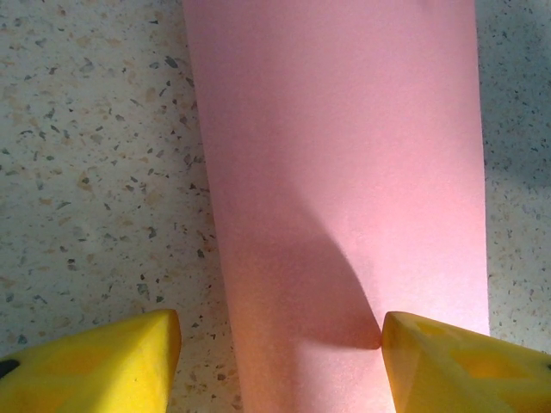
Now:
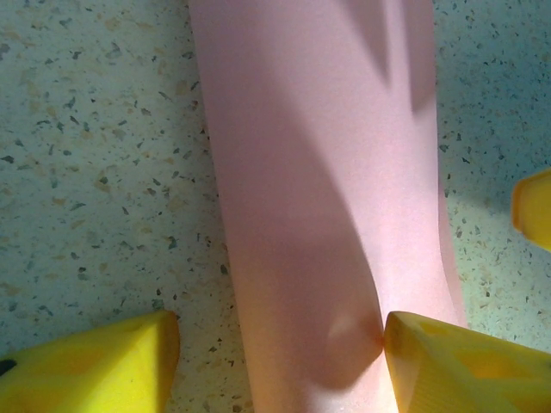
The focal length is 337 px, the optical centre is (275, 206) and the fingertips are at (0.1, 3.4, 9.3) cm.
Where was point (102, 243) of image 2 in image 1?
[87, 236]
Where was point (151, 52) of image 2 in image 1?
[121, 64]
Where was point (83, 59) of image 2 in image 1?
[60, 74]
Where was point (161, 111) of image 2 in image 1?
[134, 116]
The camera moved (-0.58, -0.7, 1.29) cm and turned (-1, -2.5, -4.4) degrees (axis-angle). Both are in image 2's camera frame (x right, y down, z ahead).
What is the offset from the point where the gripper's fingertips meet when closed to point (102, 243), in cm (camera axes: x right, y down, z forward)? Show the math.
Same point in image 1: (87, 236)
Lens distortion: small
With the camera's turn undone = (87, 236) rotated by (1, 2.5, 4.4) degrees = (105, 216)
Shift in y = 216 - 243 = -27 px
Pixels from centre = 216 - 206 = 10 px
Depth = (focal length * move down - pixels from centre * move ahead) / shift = (337 * (-0.7) - 10 * 1.29) / (-27) = (-235.9 - 12.9) / (-27) = -248.8 / (-27) = 9.2 cm
Right of the camera = (x - centre x) * depth / focal length = (102 - 275) * 9.2 / 337 = -4.7 cm
Down from the camera = (y - centre y) * depth / focal length = (243 - 206) * 9.2 / 337 = 1.0 cm
From the fingertips = (right, down, depth) - fingertips = (-4.7, 1.0, 9.2) - (0.1, 3.4, 9.3) = (-4.8, -2.4, -0.1) cm
Between the fingers? no
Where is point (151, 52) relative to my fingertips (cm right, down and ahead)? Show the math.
Same point in image 1: (121, 64)
Lens distortion: small
With the camera's turn undone = (121, 64) rotated by (1, 2.5, 4.4) degrees = (149, 49)
Shift in y = 49 - 52 = -3 px, too small to triangulate
Depth by eye ~ 10.1 cm
Right of the camera = (x - centre x) * depth / focal length = (151 - 275) * 10.1 / 337 = -3.7 cm
Down from the camera = (y - centre y) * depth / focal length = (52 - 206) * 10.1 / 337 = -4.6 cm
From the fingertips = (right, down, depth) - fingertips = (-3.7, -4.6, 10.1) - (0.1, 3.4, 9.3) = (-3.8, -8.0, 0.8) cm
Between the fingers? no
